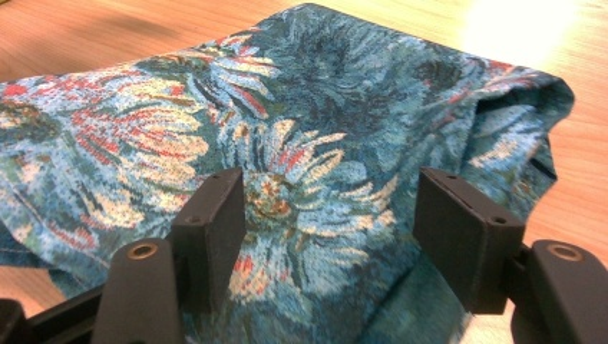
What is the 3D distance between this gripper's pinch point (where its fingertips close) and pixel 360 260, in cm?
3.4

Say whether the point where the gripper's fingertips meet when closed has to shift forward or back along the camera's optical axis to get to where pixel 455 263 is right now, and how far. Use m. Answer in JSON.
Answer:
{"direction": "back", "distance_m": 0.034}

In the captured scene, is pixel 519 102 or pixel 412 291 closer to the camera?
pixel 412 291

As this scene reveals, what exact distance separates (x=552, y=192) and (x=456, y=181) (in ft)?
0.325

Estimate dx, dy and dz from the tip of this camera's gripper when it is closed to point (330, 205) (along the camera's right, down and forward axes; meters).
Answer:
(0.004, 0.009, 0.031)

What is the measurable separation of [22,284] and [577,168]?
268mm

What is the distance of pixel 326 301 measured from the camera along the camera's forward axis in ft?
0.383

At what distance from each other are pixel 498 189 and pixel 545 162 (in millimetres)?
60

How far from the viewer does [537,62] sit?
0.209m

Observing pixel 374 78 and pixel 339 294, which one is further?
pixel 374 78

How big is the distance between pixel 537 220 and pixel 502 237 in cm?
9.8

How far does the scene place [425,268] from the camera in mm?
120

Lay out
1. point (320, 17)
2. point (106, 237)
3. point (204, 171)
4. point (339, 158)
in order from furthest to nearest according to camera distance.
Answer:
point (320, 17), point (339, 158), point (204, 171), point (106, 237)

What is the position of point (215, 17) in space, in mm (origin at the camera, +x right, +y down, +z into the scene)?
(-70, -124, 250)

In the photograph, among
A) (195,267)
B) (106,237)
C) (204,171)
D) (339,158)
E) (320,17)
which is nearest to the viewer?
(195,267)

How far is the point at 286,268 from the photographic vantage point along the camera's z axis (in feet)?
0.411

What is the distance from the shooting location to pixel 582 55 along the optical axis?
0.213 m

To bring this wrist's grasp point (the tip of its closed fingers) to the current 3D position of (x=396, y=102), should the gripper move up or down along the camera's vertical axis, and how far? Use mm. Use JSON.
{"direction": "up", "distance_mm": 46}

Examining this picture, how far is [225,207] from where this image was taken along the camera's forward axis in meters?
0.079

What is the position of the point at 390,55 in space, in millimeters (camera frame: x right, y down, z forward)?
(53, -71, 188)

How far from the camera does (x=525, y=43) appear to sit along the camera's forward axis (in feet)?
0.729

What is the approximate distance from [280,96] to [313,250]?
0.319ft

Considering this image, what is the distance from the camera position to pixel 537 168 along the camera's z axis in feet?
0.510

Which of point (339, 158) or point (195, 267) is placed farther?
point (339, 158)

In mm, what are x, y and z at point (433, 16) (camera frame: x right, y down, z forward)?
(104, -123, 246)

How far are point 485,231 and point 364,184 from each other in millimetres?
84

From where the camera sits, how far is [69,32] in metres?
0.242
